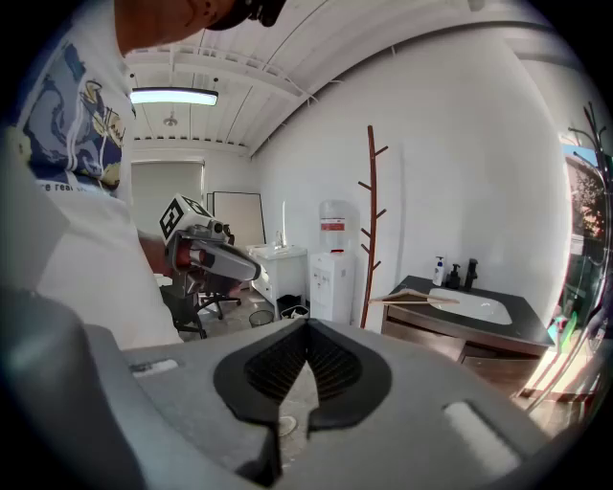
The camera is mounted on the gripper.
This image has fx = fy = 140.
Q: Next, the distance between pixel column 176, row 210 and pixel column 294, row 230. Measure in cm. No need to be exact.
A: 185 centimeters
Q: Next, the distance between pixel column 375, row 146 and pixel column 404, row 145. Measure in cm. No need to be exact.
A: 24 centimeters
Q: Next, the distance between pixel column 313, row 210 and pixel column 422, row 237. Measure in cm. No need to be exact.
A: 116 centimeters
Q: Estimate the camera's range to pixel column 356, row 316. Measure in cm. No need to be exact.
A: 129 centimeters
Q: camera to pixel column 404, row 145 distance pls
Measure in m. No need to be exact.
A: 0.79 meters
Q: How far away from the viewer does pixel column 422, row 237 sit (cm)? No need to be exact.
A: 80 centimeters
